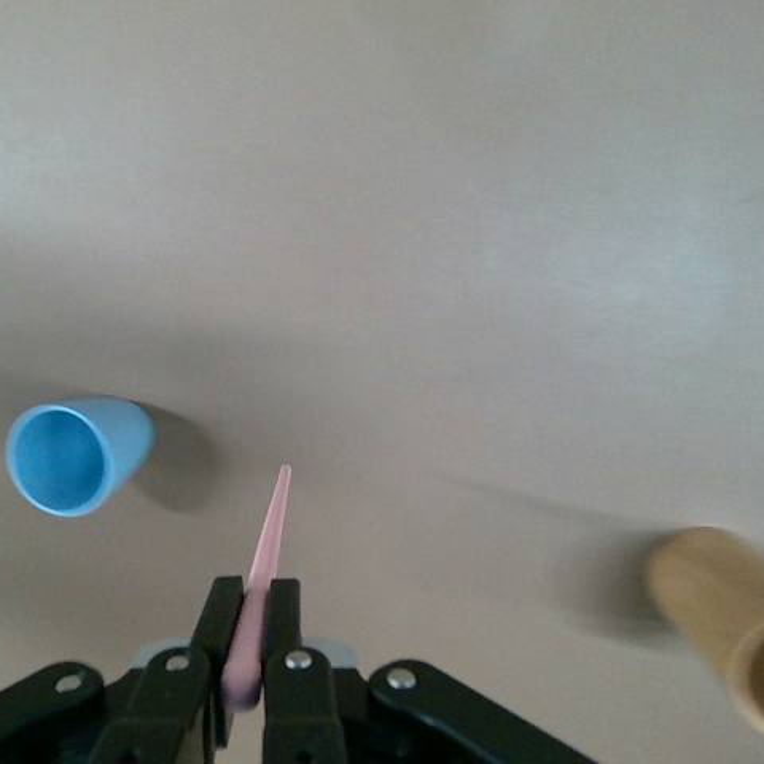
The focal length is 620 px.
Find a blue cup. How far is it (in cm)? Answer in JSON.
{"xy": [72, 449], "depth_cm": 49.9}
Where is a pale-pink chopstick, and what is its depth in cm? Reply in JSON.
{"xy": [241, 672], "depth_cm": 12.3}
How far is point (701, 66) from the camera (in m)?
0.412
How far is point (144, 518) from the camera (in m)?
0.537
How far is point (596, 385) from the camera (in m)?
0.454
